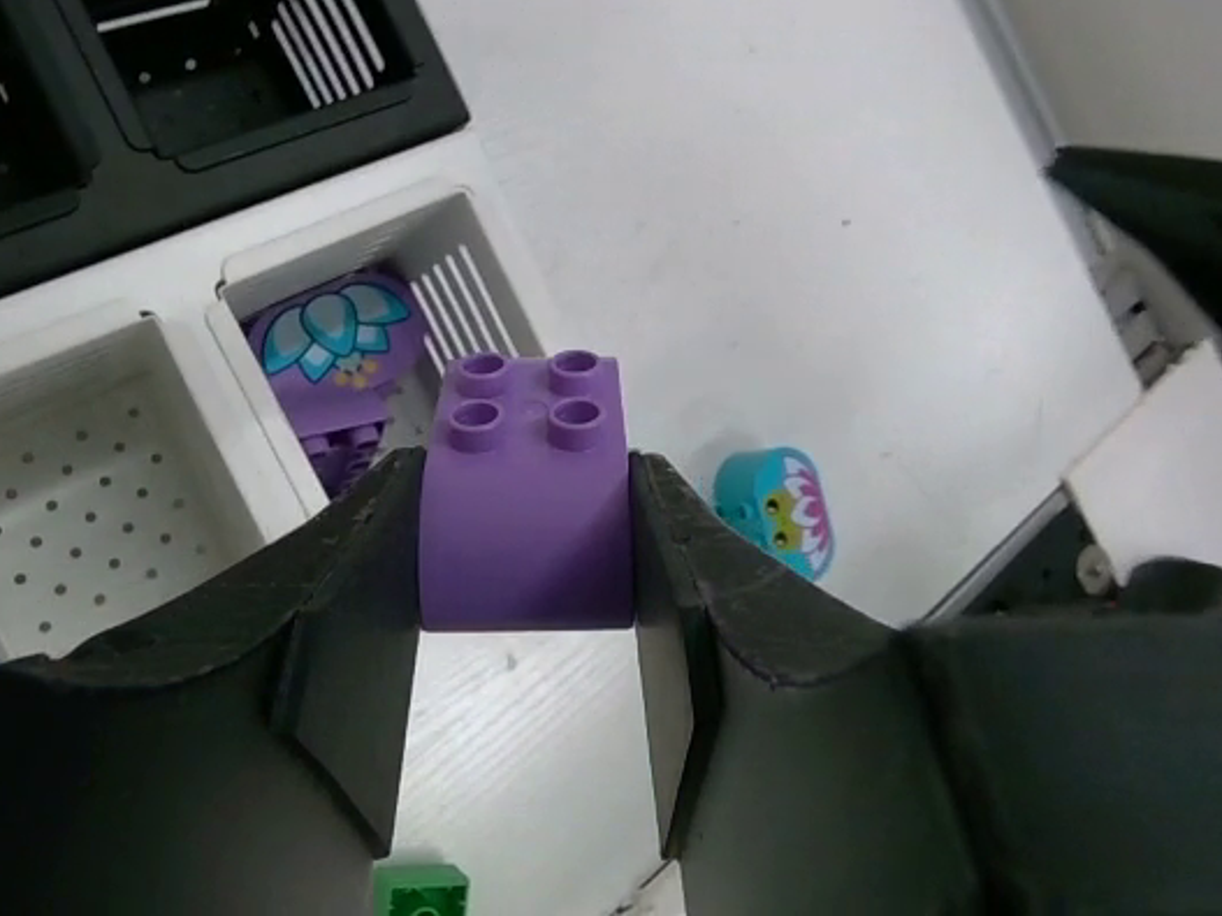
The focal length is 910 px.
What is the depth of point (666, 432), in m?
0.429
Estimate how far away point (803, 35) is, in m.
0.505
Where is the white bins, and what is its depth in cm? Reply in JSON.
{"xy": [195, 328], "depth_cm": 22.2}
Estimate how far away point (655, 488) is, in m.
0.122
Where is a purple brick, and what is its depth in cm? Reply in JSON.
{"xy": [527, 492], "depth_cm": 13.4}
